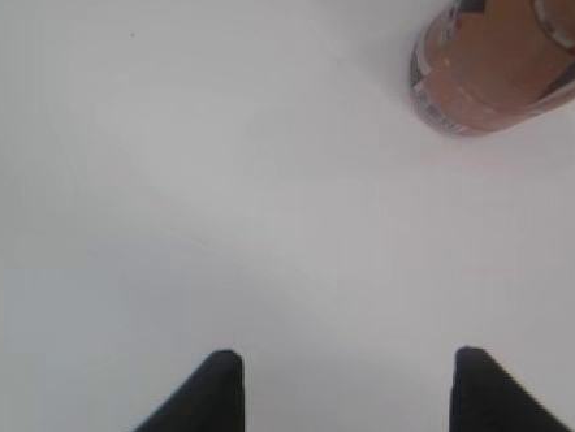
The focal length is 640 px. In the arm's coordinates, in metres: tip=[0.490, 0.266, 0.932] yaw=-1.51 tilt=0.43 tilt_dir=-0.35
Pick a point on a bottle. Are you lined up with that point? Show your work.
Bottle: pixel (540, 24)
Spot straight below the gripper: (278, 307)
Gap right in the picture ≈ 0.068 m
Gap up in the picture ≈ 0.094 m
Picture right, in the arm's axes = (cos(yaw), sin(yaw)) = (cos(-1.51), sin(-1.51)) = (0.061, -0.998)
Picture up, in the arm's axes = (-sin(yaw), cos(yaw)) = (0.998, 0.061)
Move = gap right · picture right + gap up · picture up = 0.068 · (0.061, -0.998) + 0.094 · (0.998, 0.061) = (0.098, -0.062) m
Goal = tip + move = (0.490, 0.266) + (0.098, -0.062) = (0.588, 0.204) m
Length of the move = √(0.098² + (-0.062)²) = 0.116 m
Lined up (within 0.02 m)? 0.116 ≥ 0.02, so no
